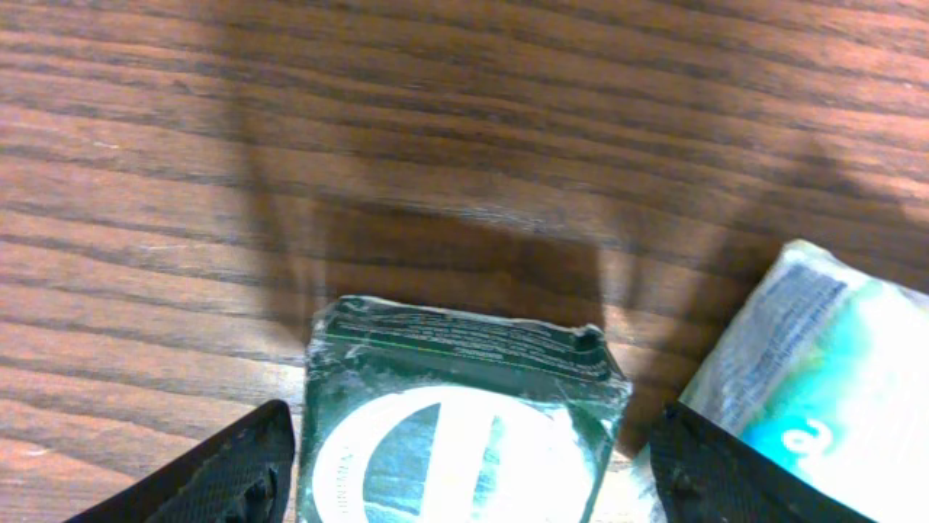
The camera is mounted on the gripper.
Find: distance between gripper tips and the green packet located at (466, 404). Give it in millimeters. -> 13 mm
